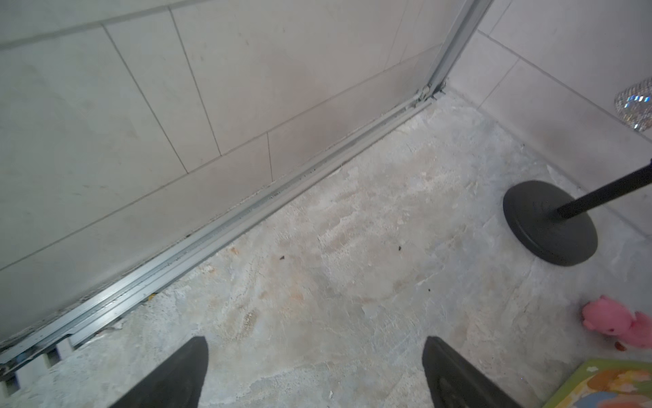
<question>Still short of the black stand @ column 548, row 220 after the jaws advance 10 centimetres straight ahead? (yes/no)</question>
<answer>Yes.</answer>
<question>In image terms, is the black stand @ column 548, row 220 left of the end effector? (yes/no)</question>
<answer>No.</answer>
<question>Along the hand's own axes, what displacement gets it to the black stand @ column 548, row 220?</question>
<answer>29.4 centimetres right, 4.9 centimetres down, 19.1 centimetres forward.</answer>
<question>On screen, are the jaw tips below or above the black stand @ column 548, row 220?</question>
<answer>Below.</answer>
